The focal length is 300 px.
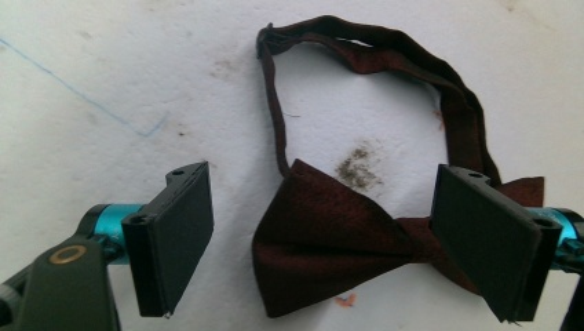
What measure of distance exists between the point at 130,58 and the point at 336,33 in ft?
0.291

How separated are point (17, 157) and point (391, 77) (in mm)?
159

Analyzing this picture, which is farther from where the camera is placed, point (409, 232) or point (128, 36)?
point (128, 36)

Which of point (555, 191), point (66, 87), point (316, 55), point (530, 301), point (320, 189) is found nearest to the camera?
point (530, 301)

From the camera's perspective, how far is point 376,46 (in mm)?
142

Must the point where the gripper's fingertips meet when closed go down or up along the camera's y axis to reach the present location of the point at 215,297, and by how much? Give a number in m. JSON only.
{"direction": "down", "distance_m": 0.043}

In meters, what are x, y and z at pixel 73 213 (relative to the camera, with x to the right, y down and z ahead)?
(-0.079, 0.017, 0.107)

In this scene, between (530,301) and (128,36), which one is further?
(128,36)

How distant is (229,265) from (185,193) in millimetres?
51

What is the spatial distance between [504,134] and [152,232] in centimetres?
17.7

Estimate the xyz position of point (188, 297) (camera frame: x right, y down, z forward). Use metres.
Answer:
(-0.039, 0.049, 0.112)

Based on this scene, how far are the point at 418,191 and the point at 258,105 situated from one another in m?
0.085

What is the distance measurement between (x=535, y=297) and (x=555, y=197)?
141 millimetres

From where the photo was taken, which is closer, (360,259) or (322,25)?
(360,259)

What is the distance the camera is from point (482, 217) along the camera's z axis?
0.071 metres

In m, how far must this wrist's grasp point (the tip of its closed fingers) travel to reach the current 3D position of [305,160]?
0.020

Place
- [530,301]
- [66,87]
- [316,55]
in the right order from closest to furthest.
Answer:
[530,301] → [66,87] → [316,55]

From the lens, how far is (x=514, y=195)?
10.8cm

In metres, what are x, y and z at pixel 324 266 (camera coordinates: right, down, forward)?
(0.011, 0.035, 0.103)

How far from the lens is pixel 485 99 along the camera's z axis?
16.1 cm

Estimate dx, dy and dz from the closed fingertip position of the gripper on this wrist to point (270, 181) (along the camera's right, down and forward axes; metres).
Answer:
(-0.019, -0.001, 0.012)

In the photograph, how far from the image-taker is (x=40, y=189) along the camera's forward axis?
4.16 inches

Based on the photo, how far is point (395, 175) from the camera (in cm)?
14.1

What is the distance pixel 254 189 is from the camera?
0.124 metres

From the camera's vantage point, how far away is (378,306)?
0.422 ft

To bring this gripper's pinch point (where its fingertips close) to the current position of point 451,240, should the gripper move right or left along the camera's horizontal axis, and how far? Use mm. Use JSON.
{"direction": "right", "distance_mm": 36}

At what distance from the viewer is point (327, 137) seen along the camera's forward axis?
135mm
